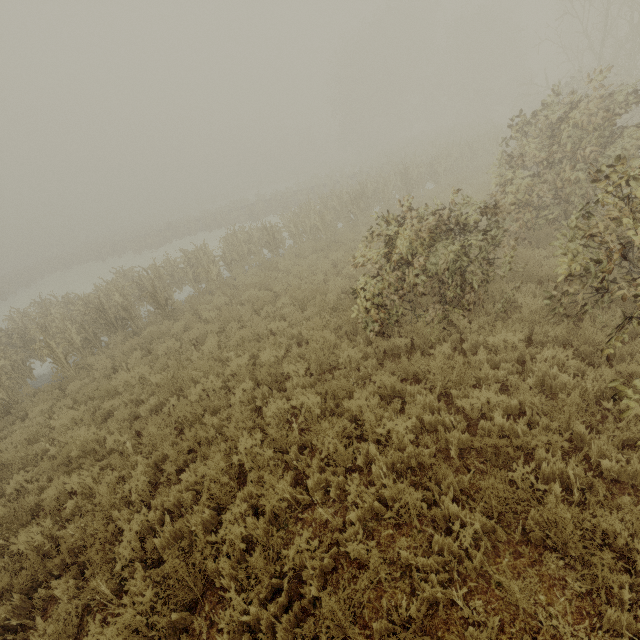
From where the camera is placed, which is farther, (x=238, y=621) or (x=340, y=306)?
(x=340, y=306)

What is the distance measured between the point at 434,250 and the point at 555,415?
350 cm

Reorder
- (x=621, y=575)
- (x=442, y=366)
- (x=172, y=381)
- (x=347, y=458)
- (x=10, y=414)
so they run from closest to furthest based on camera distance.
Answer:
(x=621, y=575), (x=347, y=458), (x=442, y=366), (x=172, y=381), (x=10, y=414)

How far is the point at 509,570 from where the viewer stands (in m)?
3.25

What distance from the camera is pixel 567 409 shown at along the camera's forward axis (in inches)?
158

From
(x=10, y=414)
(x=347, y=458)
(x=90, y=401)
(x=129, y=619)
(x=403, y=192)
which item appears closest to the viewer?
(x=129, y=619)

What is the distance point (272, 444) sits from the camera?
208 inches

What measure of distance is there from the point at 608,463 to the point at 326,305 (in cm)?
640

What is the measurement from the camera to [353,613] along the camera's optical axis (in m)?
3.19

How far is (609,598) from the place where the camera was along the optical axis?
289 cm

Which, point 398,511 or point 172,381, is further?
point 172,381

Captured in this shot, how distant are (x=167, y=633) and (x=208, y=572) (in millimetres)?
614

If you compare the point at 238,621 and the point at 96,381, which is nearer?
the point at 238,621

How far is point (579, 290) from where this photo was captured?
6.57m

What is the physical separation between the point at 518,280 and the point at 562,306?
1.76 meters

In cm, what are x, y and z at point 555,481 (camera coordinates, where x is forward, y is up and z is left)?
(377, -190, -277)

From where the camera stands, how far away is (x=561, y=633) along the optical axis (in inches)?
105

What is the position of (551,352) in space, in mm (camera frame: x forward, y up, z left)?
(4918, -499, -3558)

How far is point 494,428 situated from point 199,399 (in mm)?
5406

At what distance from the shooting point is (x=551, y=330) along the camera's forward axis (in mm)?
5562
